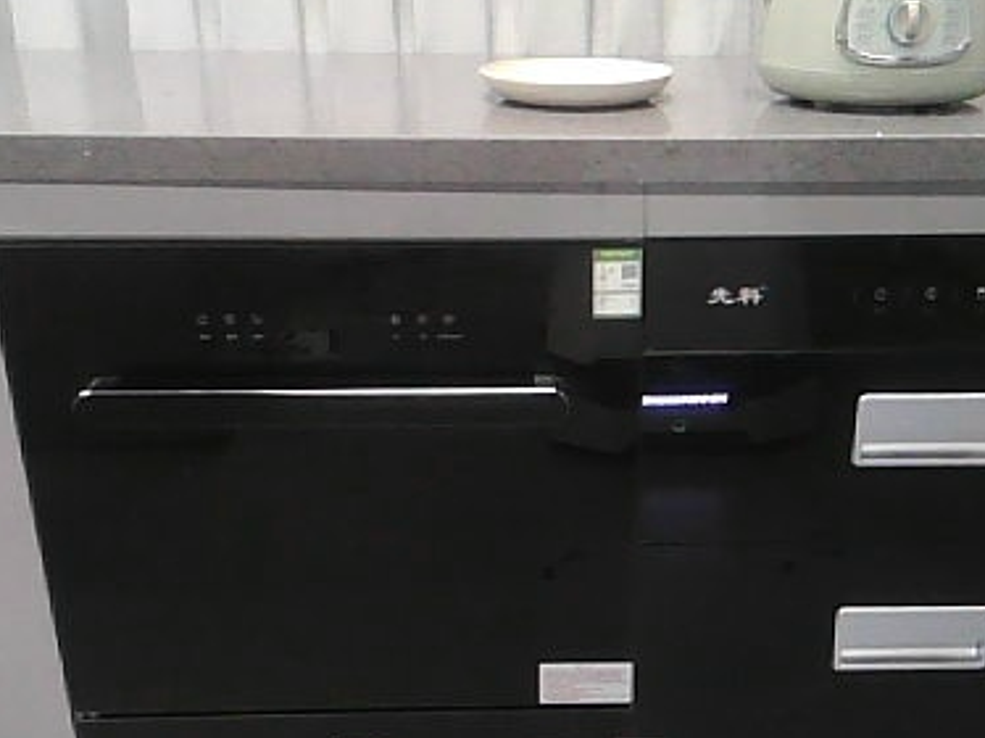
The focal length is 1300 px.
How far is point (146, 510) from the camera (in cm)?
125.5
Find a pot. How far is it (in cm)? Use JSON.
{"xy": [859, 32], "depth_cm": 118.7}
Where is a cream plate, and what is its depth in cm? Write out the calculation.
Pixel: (535, 80)
Edge pixels: (488, 83), (665, 83)
Size in the image = 665 - 488 = 177 px
Real size ≈ 17.0 cm
Distance from the camera = focal length · real size / size in the image = 1300 · 17.0 / 177 = 124.9 cm
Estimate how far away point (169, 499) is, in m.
1.250
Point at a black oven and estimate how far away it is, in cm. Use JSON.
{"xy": [823, 510], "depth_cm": 129.3}
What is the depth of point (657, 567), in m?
1.315
